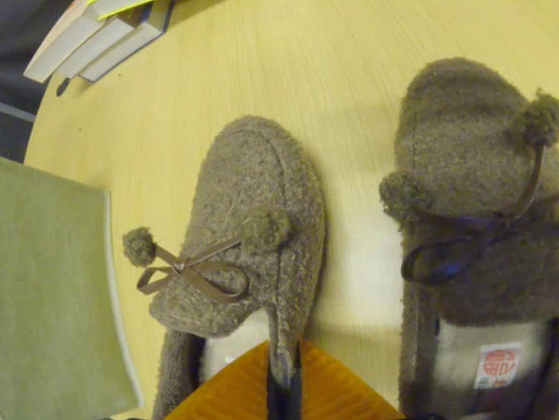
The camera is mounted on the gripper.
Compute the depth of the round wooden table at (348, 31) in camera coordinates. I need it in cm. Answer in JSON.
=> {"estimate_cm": 22.8}
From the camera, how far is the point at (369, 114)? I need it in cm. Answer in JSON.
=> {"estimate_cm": 20.3}
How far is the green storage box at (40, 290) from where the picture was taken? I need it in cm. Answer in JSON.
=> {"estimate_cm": 19.6}
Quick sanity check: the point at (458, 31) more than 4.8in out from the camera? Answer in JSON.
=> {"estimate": true}
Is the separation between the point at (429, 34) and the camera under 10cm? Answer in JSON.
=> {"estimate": false}
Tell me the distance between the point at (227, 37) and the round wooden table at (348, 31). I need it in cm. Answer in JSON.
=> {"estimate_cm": 14.0}
